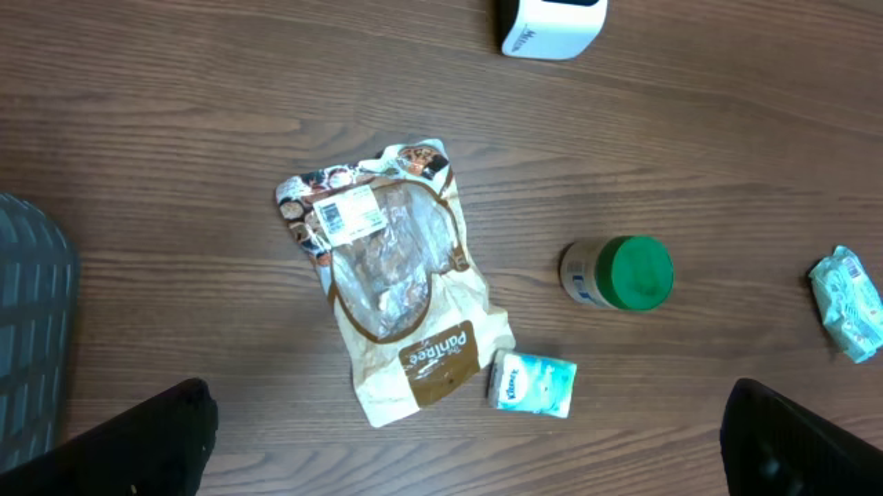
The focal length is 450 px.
the jar at pixel x=617, y=269 grip opening = 6 cm
the grey bin at pixel x=37, y=255 camera depth = 25 cm
length (the jar at pixel x=617, y=269) = 10 cm
